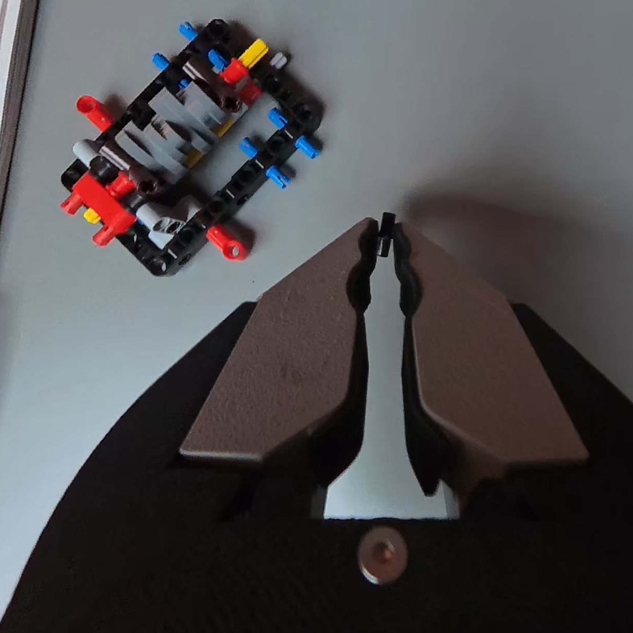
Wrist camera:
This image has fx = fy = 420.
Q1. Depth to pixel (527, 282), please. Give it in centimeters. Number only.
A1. 15.0

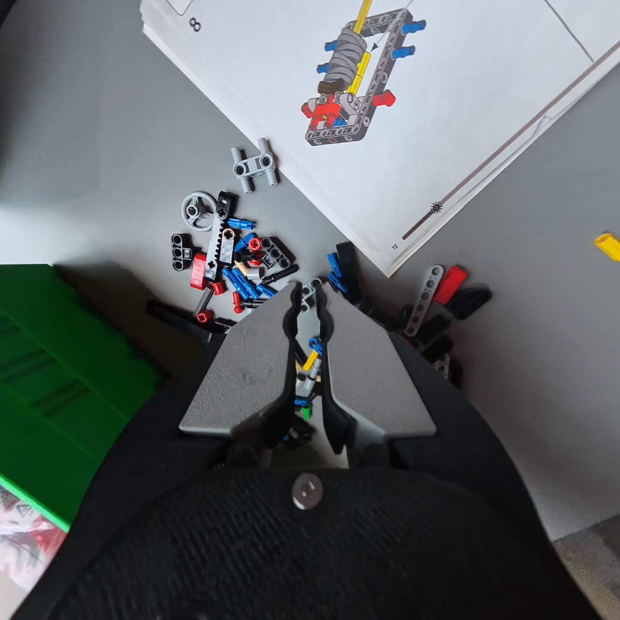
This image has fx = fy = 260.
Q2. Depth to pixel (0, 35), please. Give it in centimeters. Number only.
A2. 14.5

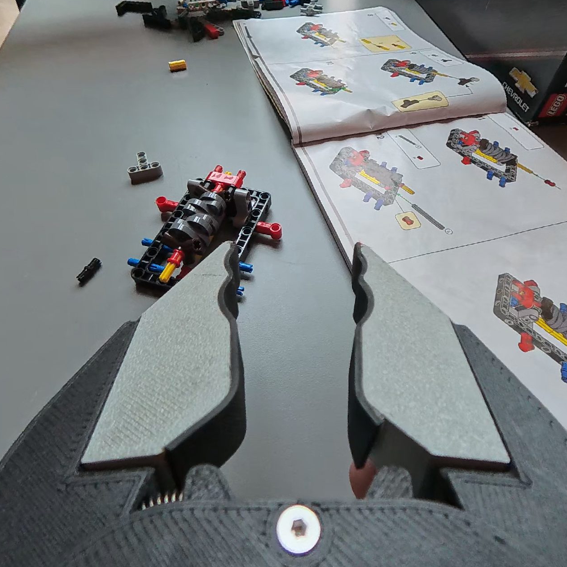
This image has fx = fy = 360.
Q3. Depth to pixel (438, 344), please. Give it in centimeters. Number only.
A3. 8.6

